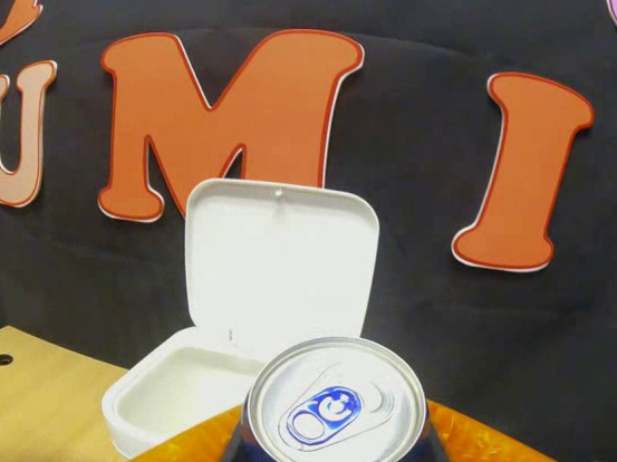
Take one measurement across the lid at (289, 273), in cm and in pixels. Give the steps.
True size ≈ 18.5 cm
Edge pixels: (187, 262), (371, 283)
Size in the image = √((371 - 187)² + (283 - 262)²) = 185 px
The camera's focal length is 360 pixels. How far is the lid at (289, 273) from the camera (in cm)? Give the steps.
Distance from the camera = focal length · true size / size in the image = 360 · 18.5 / 185 = 36.0 cm
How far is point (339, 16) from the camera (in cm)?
32.5
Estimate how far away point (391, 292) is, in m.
0.48
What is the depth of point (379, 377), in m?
0.12
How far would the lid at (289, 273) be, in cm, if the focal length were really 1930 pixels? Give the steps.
Distance from the camera = focal length · true size / size in the image = 1930 · 18.5 / 185 = 193.0 cm
